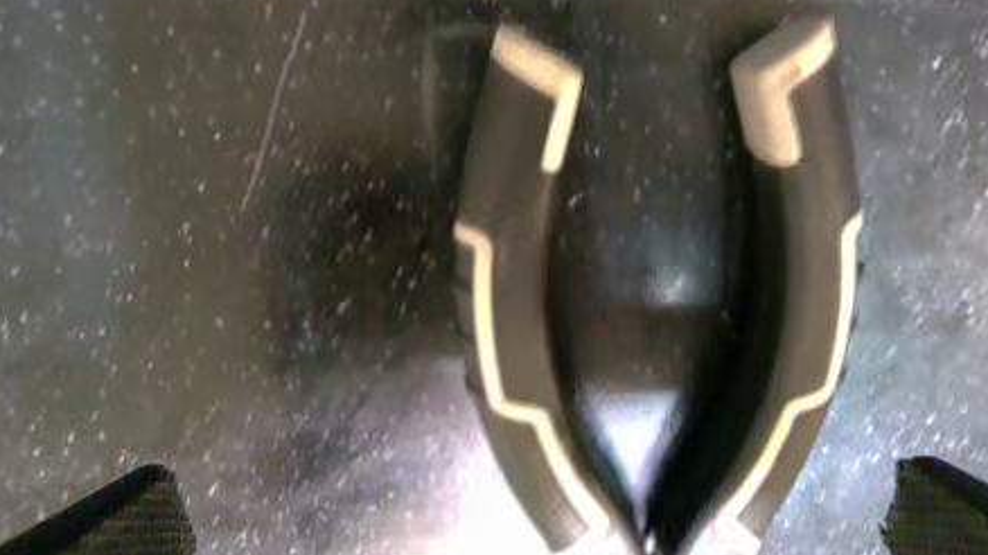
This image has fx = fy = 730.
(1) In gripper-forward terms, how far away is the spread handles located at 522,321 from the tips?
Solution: 0.014 m
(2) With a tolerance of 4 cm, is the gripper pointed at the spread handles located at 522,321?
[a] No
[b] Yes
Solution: [b]
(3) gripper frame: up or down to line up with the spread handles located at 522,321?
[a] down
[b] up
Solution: [b]
